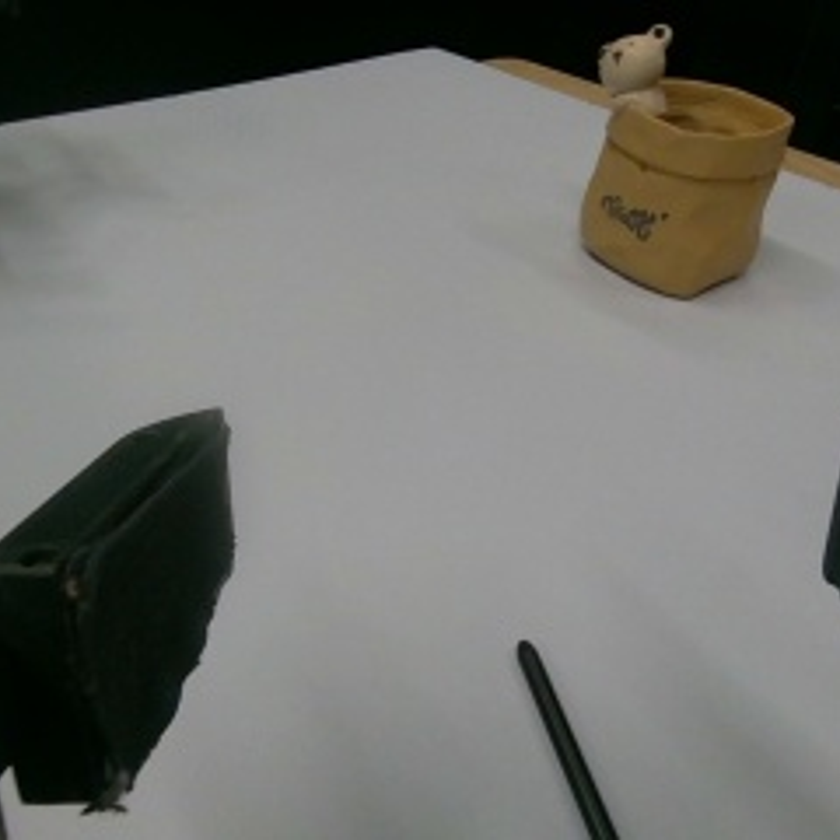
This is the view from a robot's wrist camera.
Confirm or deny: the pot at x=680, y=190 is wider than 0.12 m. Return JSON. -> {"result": false}
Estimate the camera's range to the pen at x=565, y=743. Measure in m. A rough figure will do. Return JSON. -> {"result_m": 0.18}
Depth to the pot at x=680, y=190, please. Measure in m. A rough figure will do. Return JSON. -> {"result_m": 0.32}
